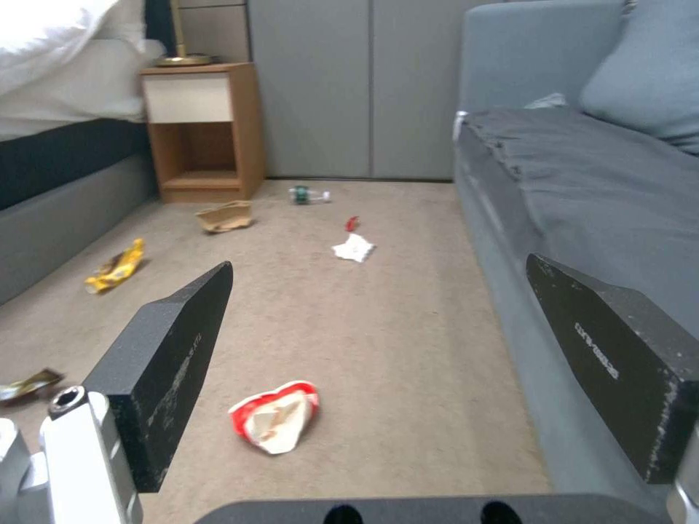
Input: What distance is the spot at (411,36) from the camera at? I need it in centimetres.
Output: 151.5
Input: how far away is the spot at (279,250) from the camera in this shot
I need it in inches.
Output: 46.8
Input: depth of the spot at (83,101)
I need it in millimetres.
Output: 1192
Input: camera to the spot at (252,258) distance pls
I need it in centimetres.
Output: 114.8
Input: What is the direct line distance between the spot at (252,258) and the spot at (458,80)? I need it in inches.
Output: 41.7
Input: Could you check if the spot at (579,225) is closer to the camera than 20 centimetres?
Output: No
